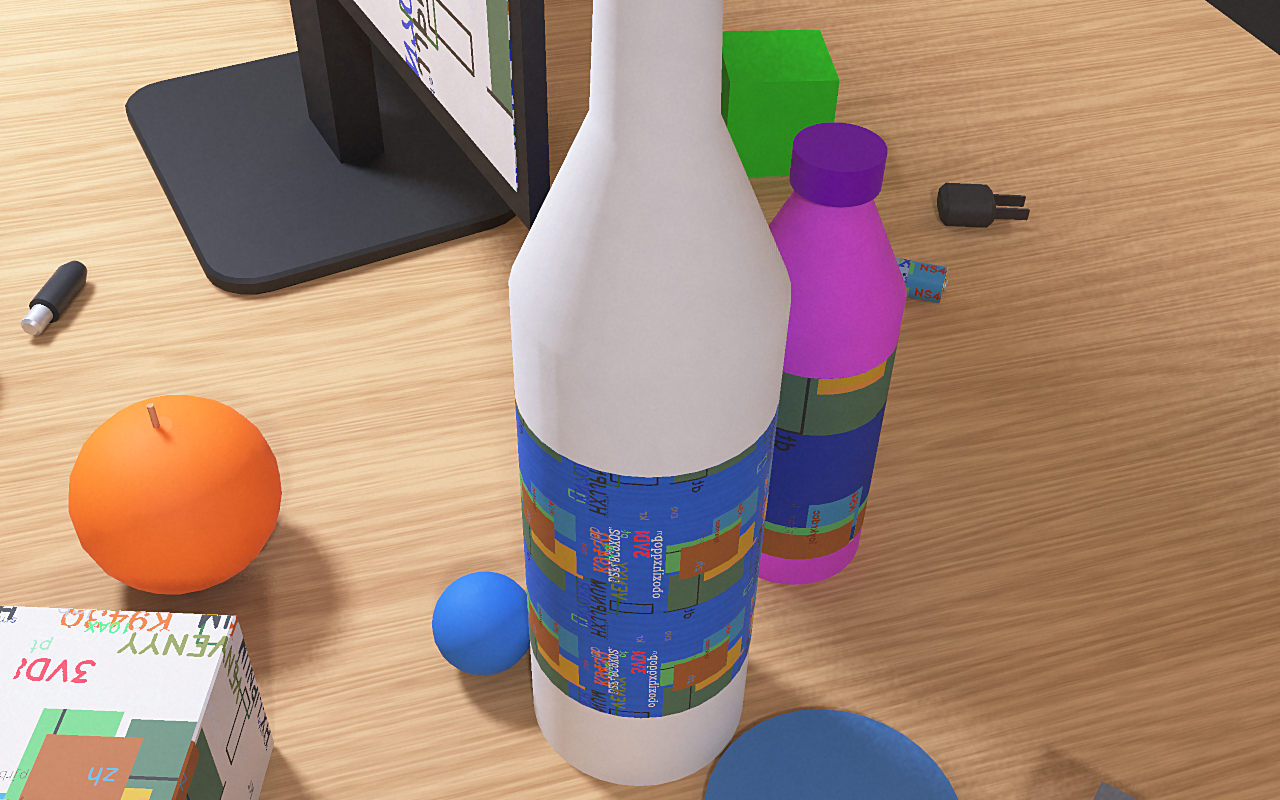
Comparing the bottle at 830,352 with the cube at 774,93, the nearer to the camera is the bottle.
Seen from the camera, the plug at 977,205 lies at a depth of 69.4 cm.
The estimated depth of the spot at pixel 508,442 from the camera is 57.7 cm.
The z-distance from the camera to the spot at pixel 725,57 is 71.8 cm.
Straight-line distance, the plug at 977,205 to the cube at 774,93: 12.2 cm.
